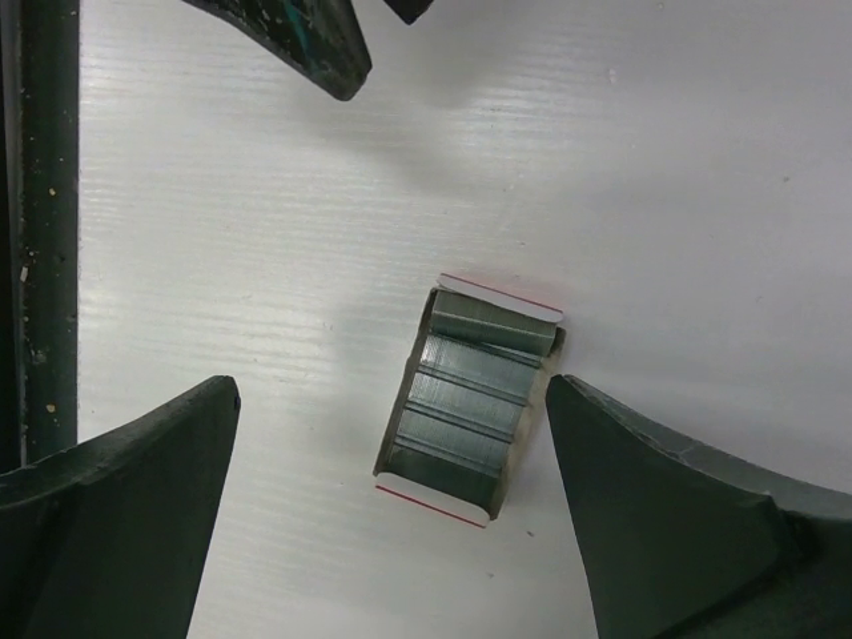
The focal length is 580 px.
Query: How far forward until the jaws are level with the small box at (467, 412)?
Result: 0.013 m
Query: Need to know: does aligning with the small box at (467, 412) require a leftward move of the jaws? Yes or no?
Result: no
